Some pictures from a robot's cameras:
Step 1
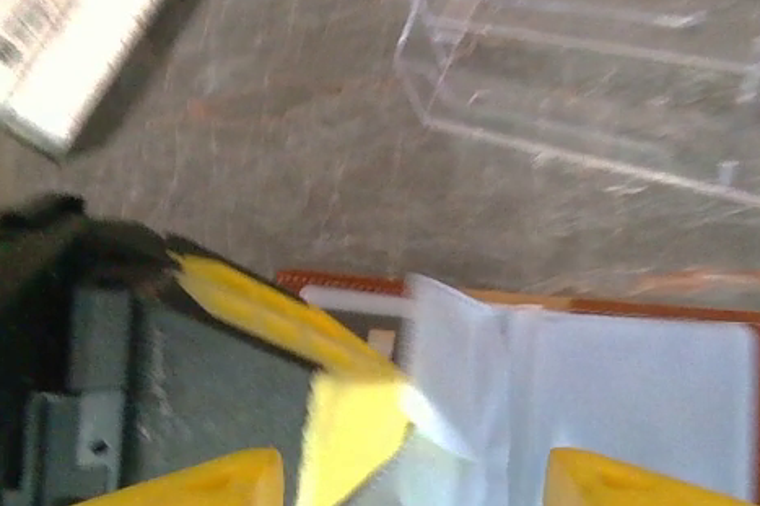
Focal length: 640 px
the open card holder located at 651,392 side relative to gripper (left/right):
right
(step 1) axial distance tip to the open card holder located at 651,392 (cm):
6
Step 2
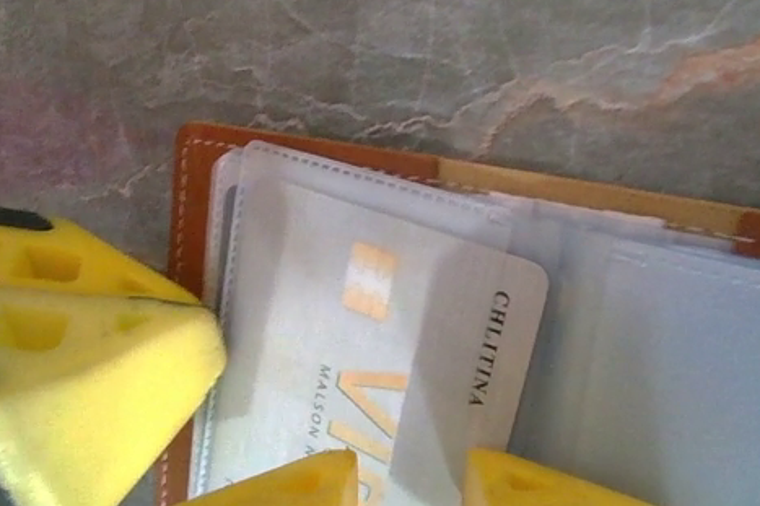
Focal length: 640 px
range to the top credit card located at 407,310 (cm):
10
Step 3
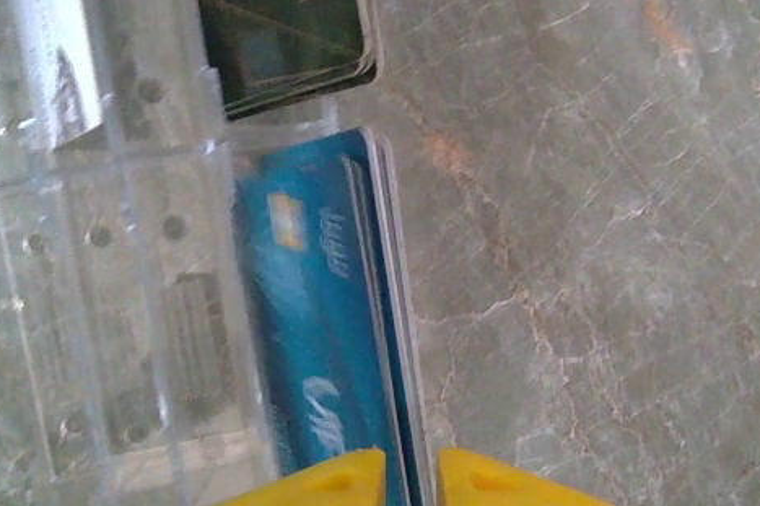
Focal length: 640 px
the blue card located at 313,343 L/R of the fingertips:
left
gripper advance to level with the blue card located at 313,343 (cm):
4
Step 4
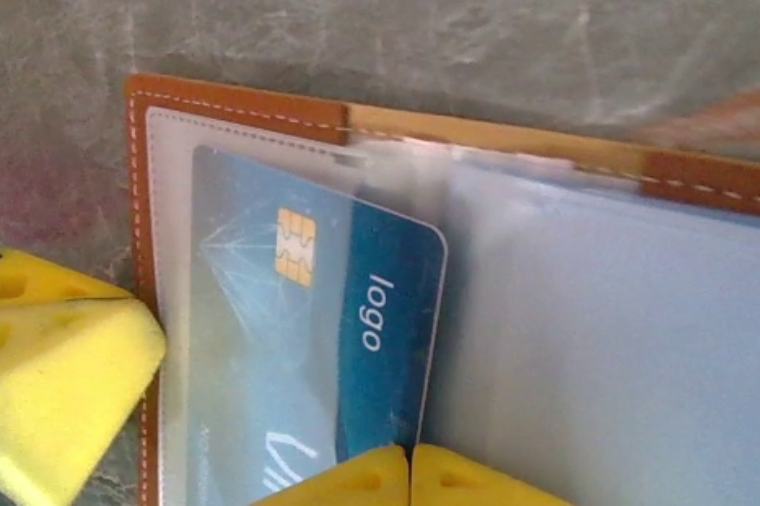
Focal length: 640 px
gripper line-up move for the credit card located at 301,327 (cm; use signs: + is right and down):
[-2, -2]
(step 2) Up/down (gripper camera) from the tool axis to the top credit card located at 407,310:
up
